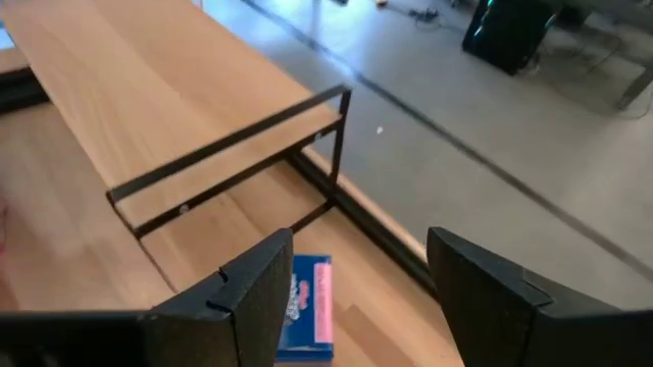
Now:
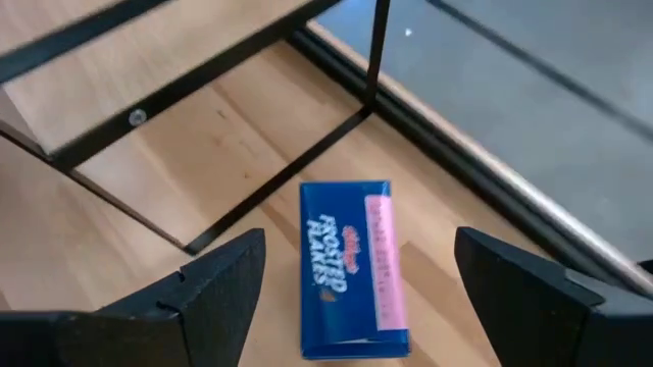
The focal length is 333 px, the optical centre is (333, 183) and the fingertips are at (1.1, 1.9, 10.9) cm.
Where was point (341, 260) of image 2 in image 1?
[297, 300]
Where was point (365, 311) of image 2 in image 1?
[308, 331]
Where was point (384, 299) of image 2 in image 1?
[320, 325]
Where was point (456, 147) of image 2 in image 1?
[390, 234]
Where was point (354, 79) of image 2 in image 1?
[321, 180]
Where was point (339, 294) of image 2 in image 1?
[293, 320]
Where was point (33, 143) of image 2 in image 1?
[126, 223]
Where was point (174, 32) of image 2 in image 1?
[212, 161]
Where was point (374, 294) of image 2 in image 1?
[314, 321]
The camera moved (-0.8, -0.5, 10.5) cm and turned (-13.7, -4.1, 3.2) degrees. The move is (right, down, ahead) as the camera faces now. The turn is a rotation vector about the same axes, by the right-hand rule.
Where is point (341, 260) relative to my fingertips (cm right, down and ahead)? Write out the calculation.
In image 1: (297, 300)
Lens distortion: small
With the camera's turn undone = (297, 300) rotated by (13.7, 4.1, -3.2) degrees = (326, 217)
Parallax in y = 217 - 260 = -43 px
Pixels from centre = 217 - 183 = 34 px
Depth = (focal length × move down - pixels from centre × move ahead) / parallax = (333 × (-0.5) - 34 × 10.5) / (-43) = (-166.5 - 357) / (-43) = -523.5 / (-43) = 12.2 cm
Right of the camera = (x - centre x) × depth / focal length = (341 - 333) × 12.2 / 333 = 0.3 cm
Down from the camera = (y - centre y) × depth / focal length = (260 - 183) × 12.2 / 333 = 2.8 cm
Offset = (right, down, depth) - fingertips = (0.3, 2.8, 12.2) - (1.1, 1.9, 10.9) = (-0.8, 0.9, 1.3) cm
Would the fingertips close on that exact spot? maybe
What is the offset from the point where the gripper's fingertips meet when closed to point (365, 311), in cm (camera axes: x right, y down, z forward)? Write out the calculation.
In image 1: (308, 331)
Lens distortion: small
With the camera's turn undone = (308, 331) rotated by (13.7, 4.1, -3.2) degrees = (338, 244)
Parallax in y = 244 - 311 = -67 px
Pixels from centre = 244 - 183 = 61 px
Depth = (focal length × move down - pixels from centre × move ahead) / parallax = (333 × (-0.5) - 61 × 10.5) / (-67) = (-166.5 - 640.5) / (-67) = -807 / (-67) = 12.0 cm
Right of the camera = (x - centre x) × depth / focal length = (365 - 333) × 12.0 / 333 = 1.2 cm
Down from the camera = (y - centre y) × depth / focal length = (311 - 183) × 12.0 / 333 = 4.6 cm
Offset = (right, down, depth) - fingertips = (1.2, 4.6, 12.0) - (1.1, 1.9, 10.9) = (0.1, 2.7, 1.1) cm
Would the fingertips close on that exact spot? no
